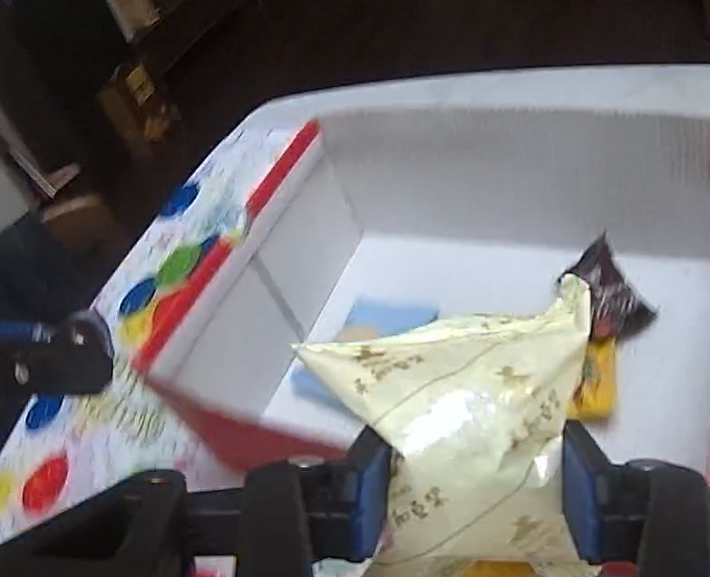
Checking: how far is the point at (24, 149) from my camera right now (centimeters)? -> 239.2 centimeters
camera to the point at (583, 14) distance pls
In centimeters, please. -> 206.1 centimeters
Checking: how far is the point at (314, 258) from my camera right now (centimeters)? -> 45.7 centimeters
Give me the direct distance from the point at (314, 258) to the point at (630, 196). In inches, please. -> 8.3 inches
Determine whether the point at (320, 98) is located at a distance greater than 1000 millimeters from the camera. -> no
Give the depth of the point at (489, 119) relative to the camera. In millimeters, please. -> 382 millimeters
